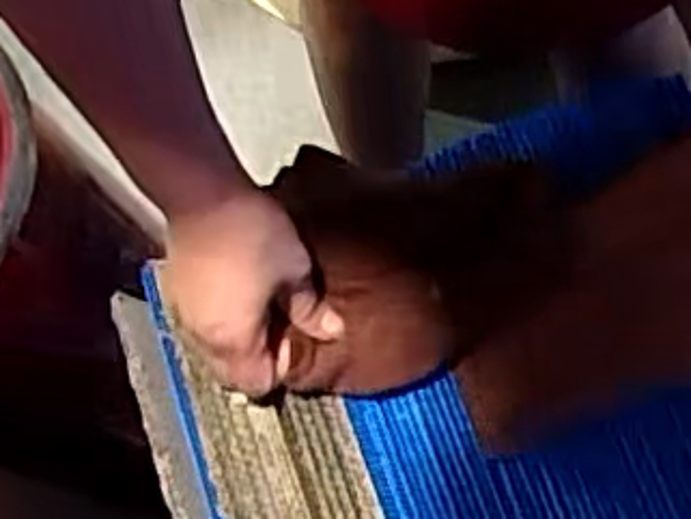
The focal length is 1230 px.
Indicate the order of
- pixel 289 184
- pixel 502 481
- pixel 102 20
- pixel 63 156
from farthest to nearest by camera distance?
1. pixel 63 156
2. pixel 289 184
3. pixel 502 481
4. pixel 102 20

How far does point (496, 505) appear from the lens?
631 mm

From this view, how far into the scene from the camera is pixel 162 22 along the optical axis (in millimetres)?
559

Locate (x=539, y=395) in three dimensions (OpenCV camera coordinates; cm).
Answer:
(10.3, 7.2, 65.2)

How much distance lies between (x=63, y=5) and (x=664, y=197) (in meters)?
0.365

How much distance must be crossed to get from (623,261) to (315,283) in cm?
17.9

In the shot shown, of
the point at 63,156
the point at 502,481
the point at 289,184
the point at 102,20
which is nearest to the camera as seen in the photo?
the point at 102,20

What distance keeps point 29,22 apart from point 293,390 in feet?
0.765

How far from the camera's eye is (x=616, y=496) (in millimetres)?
632

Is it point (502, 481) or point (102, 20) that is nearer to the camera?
point (102, 20)

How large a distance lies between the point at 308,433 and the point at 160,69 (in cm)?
21.0

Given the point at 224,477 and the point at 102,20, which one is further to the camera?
the point at 224,477

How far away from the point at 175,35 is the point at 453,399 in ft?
0.782

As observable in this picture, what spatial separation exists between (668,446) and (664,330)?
70 millimetres

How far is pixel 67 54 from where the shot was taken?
0.552m

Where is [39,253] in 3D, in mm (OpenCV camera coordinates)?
(-184, -4, 759)

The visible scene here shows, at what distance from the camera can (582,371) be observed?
661 mm

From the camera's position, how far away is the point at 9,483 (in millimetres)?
688

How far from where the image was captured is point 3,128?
68.7 cm

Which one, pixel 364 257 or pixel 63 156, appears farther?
pixel 63 156

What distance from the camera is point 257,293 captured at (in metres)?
0.626

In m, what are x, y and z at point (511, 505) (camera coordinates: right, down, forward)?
(0.085, 0.127, 0.631)

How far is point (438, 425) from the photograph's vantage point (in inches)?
25.73
